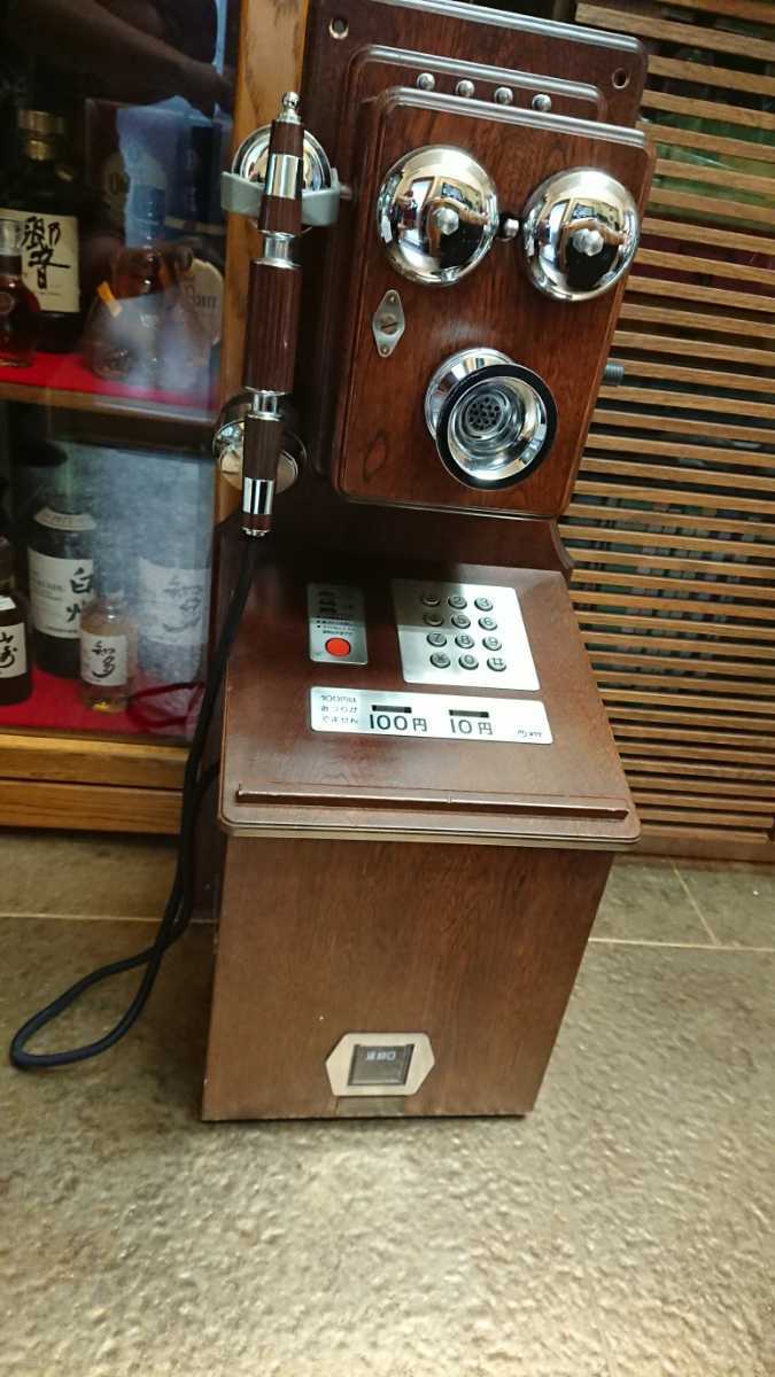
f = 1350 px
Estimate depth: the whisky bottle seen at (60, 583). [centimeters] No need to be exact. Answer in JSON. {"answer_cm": 173}
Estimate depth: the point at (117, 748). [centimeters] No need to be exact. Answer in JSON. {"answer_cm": 172}
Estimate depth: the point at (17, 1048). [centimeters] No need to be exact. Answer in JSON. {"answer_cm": 145}
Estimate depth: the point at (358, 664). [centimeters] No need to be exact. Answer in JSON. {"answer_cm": 130}
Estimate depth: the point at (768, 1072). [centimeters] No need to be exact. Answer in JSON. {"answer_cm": 161}
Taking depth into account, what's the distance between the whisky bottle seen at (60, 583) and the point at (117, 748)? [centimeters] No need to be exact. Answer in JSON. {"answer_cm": 23}
